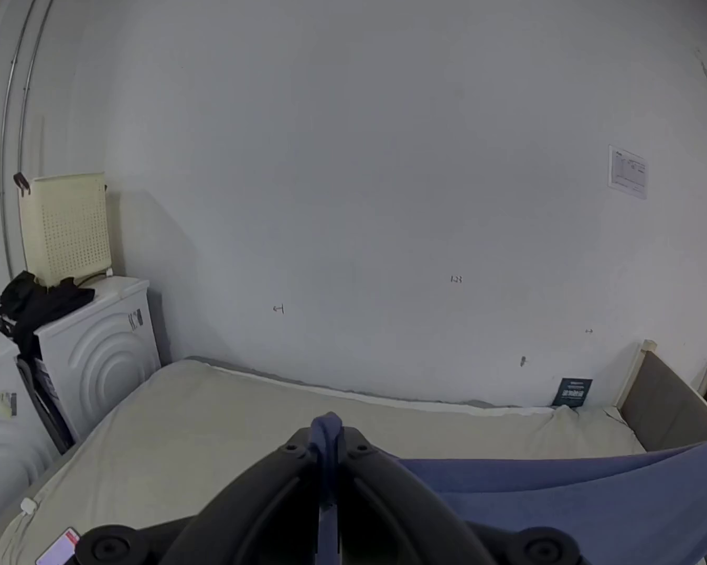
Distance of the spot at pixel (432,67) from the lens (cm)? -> 82.8 cm.
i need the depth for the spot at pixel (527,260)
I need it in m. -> 0.950 m.
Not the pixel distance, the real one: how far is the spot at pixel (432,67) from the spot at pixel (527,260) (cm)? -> 74.1 cm.
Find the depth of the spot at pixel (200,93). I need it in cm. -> 96.9 cm.
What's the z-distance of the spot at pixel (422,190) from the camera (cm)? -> 95.4 cm.
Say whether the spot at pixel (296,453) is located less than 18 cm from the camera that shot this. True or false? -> True.
